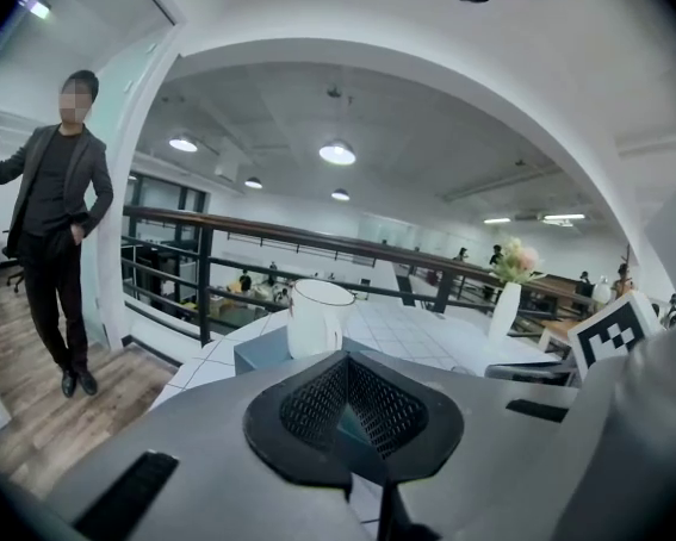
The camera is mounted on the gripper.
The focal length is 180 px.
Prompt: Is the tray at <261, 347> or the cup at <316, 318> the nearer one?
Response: The cup is closer.

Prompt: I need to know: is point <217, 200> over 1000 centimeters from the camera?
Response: No

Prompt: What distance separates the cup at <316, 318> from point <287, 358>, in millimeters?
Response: 79 millimeters

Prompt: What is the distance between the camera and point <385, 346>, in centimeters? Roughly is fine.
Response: 40 centimeters from the camera.

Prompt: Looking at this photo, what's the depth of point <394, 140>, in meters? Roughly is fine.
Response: It's 3.32 meters away.

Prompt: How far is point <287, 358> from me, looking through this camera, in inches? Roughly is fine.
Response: Roughly 8 inches from the viewpoint.

